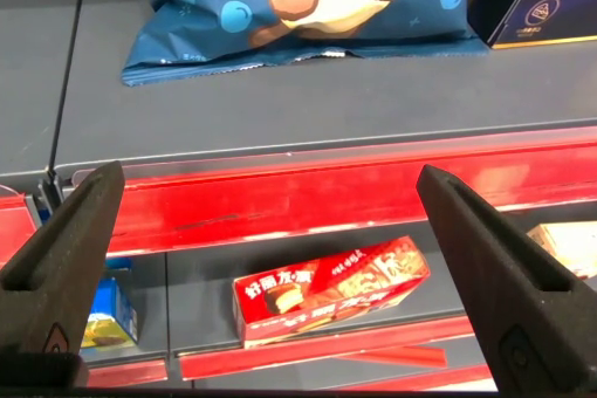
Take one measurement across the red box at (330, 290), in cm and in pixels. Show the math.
Actual size ≈ 24.2 cm
Edges: (238, 314), (427, 266)
Size in pixels = √((427 − 238)² + (314 − 266)²) = 195 px
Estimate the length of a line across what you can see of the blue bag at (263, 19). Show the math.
Actual size ≈ 17.1 cm
Edges: (141, 31), (466, 0)
Size in pixels = √((466 − 141)² + (31 − 0)²) = 326 px
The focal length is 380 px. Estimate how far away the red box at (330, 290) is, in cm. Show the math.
Distance from the camera = focal length × actual size ÷ size in pixels = 380 × 24.2 ÷ 195 = 47.2 cm
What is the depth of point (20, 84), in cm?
20.2
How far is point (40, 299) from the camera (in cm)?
7.1
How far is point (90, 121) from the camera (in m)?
0.19
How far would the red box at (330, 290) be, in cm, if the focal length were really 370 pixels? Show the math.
Distance from the camera = focal length × actual size ÷ size in pixels = 370 × 24.2 ÷ 195 = 45.9 cm
